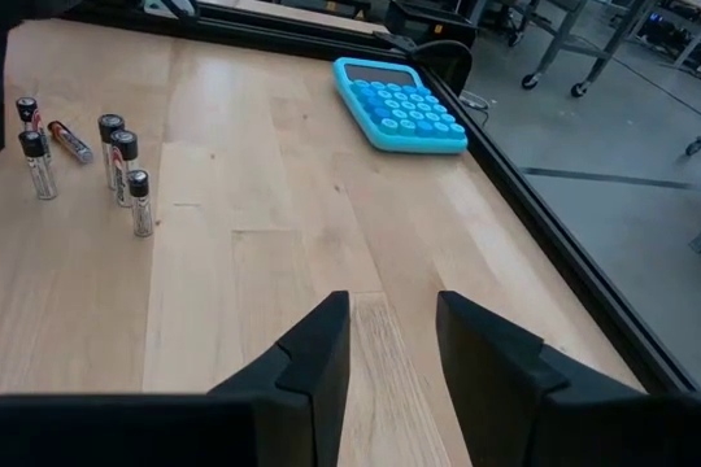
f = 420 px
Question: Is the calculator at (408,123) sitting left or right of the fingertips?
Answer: right

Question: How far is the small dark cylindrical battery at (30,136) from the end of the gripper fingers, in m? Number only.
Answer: 0.236

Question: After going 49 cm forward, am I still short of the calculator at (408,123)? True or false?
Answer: False

